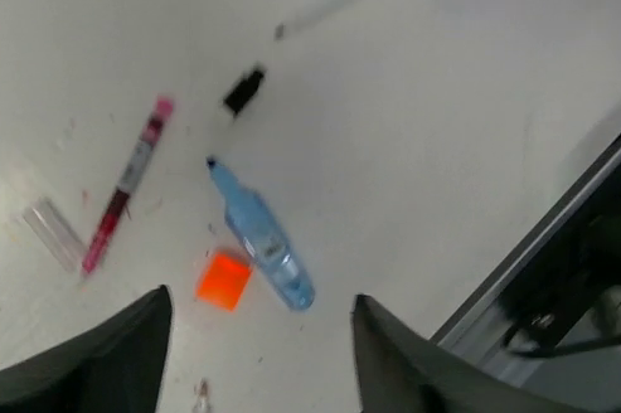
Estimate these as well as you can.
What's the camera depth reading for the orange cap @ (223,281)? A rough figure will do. Looks like 31 cm.
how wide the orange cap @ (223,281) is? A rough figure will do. I'd estimate 3 cm.
